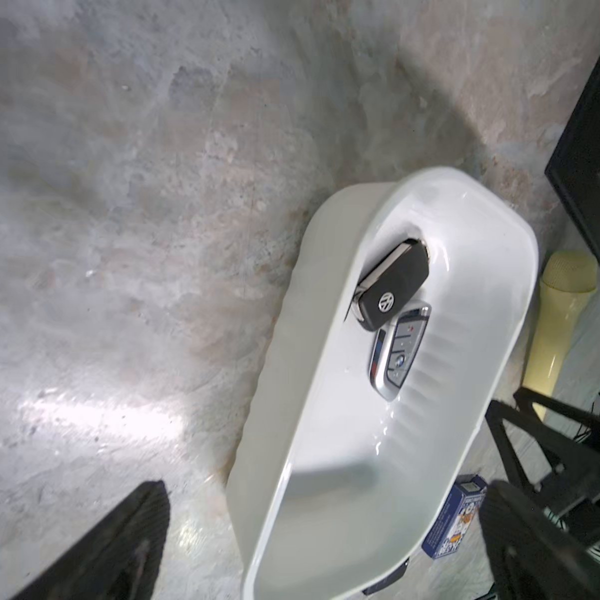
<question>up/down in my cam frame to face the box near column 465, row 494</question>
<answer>Down.</answer>
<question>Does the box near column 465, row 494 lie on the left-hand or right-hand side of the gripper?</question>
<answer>Right.</answer>
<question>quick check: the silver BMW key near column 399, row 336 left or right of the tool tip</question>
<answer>Right.</answer>
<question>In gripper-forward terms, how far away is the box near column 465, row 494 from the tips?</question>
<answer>20.1 centimetres.</answer>
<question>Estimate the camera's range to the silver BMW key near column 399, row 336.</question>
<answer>24.0 centimetres.</answer>
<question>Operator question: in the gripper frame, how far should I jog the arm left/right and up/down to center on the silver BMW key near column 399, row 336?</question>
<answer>Right: 5.5 centimetres, down: 3.9 centimetres.</answer>
